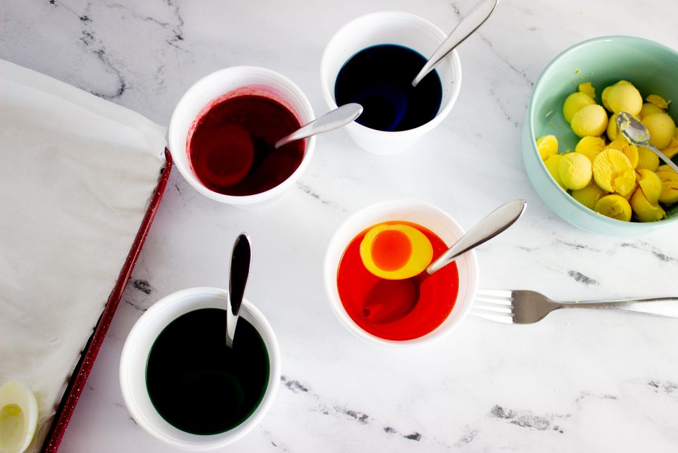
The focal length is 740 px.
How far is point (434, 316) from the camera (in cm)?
49.5
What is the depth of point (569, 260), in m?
0.543
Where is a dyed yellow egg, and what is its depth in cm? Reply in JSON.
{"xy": [395, 251], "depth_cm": 50.9}
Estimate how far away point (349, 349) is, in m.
0.526
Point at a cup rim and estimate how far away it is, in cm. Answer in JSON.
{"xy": [341, 249], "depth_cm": 49.7}
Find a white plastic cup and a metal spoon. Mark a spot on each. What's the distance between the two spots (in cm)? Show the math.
White plastic cup: pixel (413, 217), depth ≈ 50.1 cm
Metal spoon: pixel (407, 289), depth ≈ 51.5 cm
Gap in the image plane ≈ 5.0 cm
Depth gap = 51.5 - 50.1 = 1.4 cm
Straight-line distance = sqrt(gap in the image plane^2 + depth gap^2) = sqrt(5.0^2 + 1.4^2) = 5.2 cm
